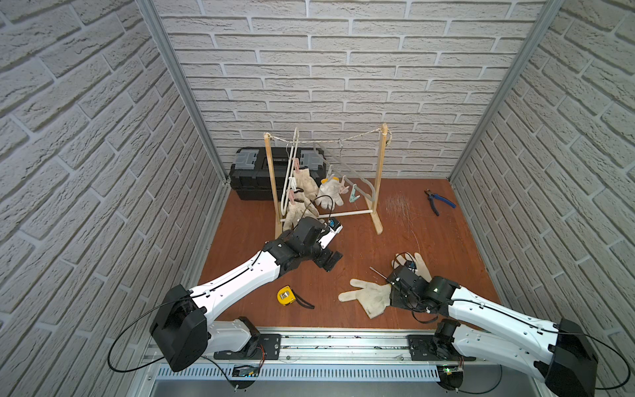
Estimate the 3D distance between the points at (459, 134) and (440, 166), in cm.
19.0
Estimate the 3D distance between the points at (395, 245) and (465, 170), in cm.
54.9
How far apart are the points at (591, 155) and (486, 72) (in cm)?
45.0
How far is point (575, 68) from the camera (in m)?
0.648
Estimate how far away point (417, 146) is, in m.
1.124
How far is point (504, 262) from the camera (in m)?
0.904
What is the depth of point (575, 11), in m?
0.652
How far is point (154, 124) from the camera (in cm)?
76.3
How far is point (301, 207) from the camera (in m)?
0.871
